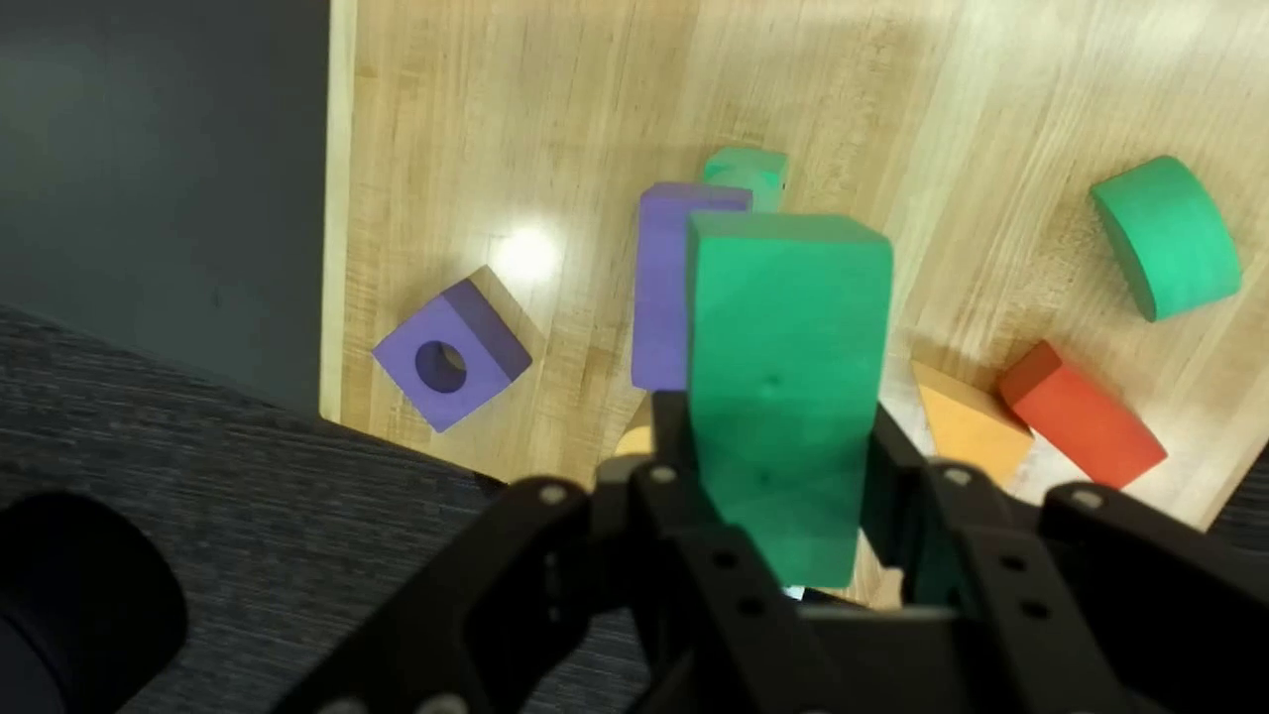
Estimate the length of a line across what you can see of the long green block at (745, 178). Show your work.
Real size ≈ 4.4 cm
Edge pixels: (704, 170), (784, 186)
Apparent size = √((784 − 704)² + (186 − 170)²) = 82 px
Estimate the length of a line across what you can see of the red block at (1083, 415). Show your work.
Real size ≈ 3.8 cm
Edge pixels: (1057, 447), (1104, 391)
Apparent size = √((1104 − 1057)² + (447 − 391)²) = 73 px
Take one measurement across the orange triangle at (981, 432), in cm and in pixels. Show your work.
Real size ≈ 6.2 cm
Edge pixels: (923, 404), (1025, 454)
Apparent size = √((1025 − 923)² + (454 − 404)²) = 114 px
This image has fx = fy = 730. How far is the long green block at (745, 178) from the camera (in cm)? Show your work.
Depth = focal length × real size ÷ apparent size = 730 × 4.4 ÷ 82 = 39.2 cm
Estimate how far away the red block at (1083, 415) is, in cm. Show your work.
Depth = focal length × real size ÷ apparent size = 730 × 3.8 ÷ 73 = 38.0 cm
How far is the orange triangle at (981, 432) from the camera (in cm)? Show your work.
Depth = focal length × real size ÷ apparent size = 730 × 6.2 ÷ 114 = 39.7 cm
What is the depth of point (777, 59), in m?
0.399
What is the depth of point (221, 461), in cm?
207.6
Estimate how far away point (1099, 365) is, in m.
0.414
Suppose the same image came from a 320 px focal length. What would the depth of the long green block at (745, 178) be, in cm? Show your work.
Depth = focal length × real size ÷ apparent size = 320 × 4.4 ÷ 82 = 17.2 cm
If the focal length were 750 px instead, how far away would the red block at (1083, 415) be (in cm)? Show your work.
Depth = focal length × real size ÷ apparent size = 750 × 3.8 ÷ 73 = 39.0 cm
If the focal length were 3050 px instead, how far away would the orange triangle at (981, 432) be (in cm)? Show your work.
Depth = focal length × real size ÷ apparent size = 3050 × 6.2 ÷ 114 = 165.9 cm
